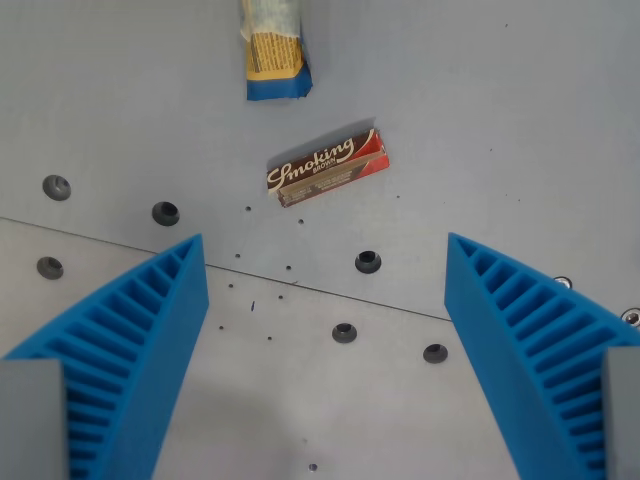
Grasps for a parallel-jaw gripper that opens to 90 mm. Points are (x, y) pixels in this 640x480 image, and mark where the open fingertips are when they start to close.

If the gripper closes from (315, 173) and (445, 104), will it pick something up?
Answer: No

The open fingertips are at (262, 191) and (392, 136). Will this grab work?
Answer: Yes

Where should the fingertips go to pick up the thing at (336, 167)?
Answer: [[259, 184], [397, 151]]

